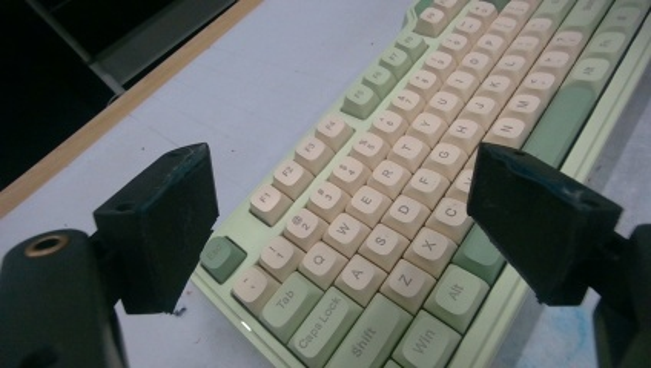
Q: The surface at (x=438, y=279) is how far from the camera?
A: about 14 centimetres
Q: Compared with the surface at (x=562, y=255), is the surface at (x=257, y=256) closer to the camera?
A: no
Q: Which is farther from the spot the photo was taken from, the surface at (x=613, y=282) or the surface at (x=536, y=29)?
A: the surface at (x=536, y=29)
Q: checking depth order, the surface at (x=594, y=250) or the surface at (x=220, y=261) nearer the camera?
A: the surface at (x=594, y=250)
